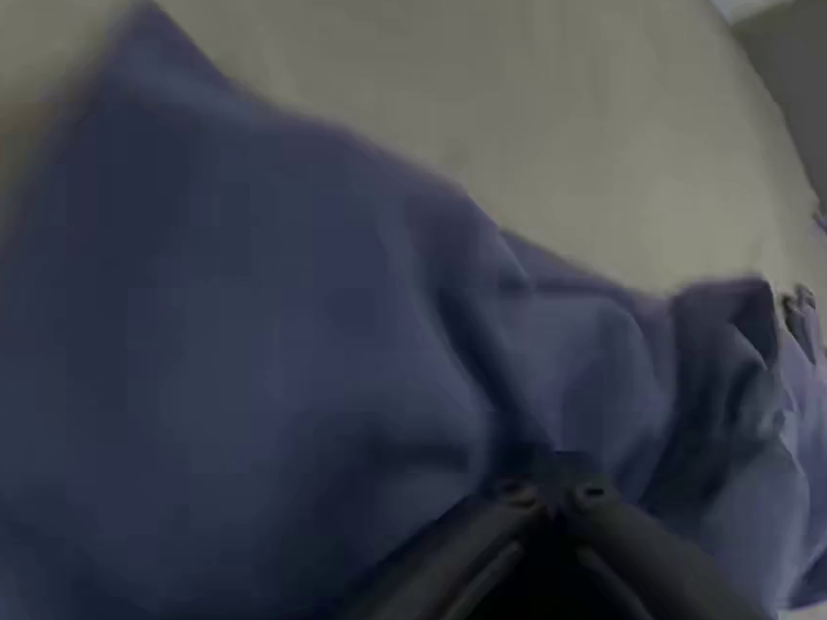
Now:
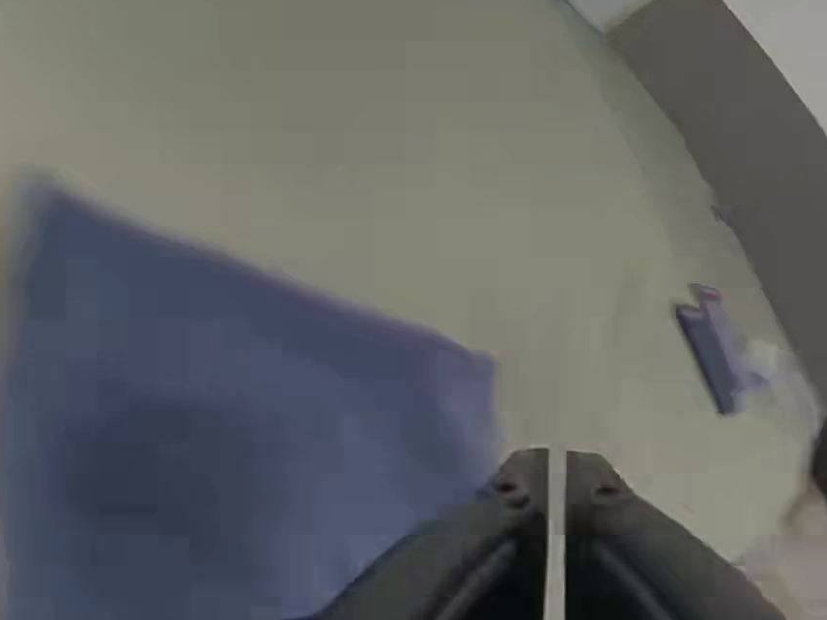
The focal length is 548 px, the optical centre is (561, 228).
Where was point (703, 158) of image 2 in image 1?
[810, 167]
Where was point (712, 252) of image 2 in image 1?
[813, 259]
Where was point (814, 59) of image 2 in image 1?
out of view
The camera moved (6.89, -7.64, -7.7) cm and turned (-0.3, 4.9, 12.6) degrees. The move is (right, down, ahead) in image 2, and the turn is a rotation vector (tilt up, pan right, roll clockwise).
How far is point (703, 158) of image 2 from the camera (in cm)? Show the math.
Same point in image 1: (810, 167)
Lens distortion: too large to triangulate
Depth by eye ≈ 114.6 cm
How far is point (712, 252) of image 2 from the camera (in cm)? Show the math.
Same point in image 1: (813, 259)
Lens distortion: too large to triangulate
Depth by eye ≈ 91.1 cm
